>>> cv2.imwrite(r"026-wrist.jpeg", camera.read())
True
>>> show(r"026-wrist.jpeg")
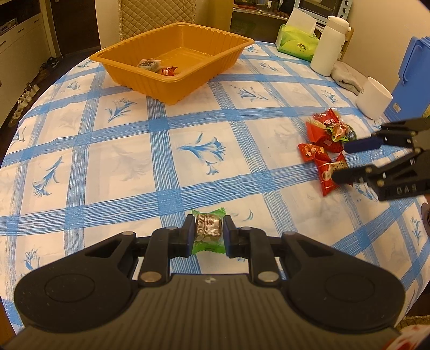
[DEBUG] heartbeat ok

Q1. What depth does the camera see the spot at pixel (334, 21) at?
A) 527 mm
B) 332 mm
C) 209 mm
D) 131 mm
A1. B

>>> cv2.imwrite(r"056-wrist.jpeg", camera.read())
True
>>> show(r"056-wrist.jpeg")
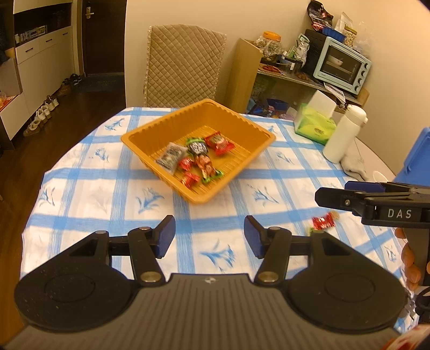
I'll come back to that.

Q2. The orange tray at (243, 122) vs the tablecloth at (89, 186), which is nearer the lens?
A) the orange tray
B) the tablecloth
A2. B

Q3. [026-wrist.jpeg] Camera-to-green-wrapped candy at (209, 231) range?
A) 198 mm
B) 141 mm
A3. B

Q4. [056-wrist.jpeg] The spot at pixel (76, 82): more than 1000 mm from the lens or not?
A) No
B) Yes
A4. B

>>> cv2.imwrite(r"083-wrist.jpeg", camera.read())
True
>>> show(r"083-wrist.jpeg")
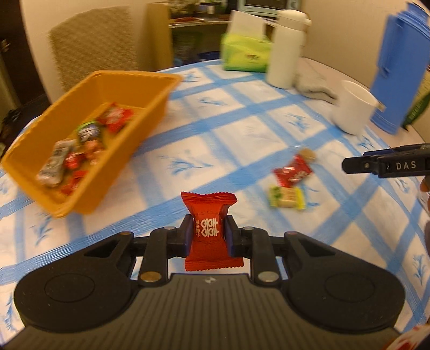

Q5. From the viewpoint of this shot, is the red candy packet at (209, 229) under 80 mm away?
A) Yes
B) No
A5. B

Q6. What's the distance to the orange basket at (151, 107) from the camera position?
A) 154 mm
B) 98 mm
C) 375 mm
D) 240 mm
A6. D

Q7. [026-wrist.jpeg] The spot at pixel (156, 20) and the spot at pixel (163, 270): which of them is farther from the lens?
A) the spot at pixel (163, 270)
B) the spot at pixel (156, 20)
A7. B

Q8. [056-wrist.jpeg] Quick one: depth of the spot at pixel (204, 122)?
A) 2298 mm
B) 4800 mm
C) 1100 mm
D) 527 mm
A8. D

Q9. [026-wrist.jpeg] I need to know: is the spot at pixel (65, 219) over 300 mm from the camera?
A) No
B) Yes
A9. A

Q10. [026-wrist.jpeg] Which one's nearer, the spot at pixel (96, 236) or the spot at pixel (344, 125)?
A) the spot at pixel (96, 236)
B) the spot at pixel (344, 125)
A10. A

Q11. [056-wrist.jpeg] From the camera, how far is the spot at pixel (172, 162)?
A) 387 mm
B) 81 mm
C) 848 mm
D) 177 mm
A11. A

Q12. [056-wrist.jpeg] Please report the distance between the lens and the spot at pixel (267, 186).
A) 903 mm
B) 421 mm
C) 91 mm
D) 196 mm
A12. B

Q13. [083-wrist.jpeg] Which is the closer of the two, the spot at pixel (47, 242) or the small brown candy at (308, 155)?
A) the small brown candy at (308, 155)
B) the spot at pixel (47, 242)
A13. B

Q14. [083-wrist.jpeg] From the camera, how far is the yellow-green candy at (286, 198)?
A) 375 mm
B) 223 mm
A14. B

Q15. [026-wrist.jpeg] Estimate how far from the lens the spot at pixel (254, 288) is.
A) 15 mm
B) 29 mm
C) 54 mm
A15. C

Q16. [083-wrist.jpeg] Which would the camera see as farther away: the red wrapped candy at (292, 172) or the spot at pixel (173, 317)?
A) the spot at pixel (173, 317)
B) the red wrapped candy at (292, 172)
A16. B

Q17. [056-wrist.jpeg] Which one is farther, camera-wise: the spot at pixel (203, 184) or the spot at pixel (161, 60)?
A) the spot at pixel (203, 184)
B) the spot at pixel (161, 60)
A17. B

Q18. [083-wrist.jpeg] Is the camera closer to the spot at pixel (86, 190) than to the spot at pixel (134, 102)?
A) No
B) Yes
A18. B

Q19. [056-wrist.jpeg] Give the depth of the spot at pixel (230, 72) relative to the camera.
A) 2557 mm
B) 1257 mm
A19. B

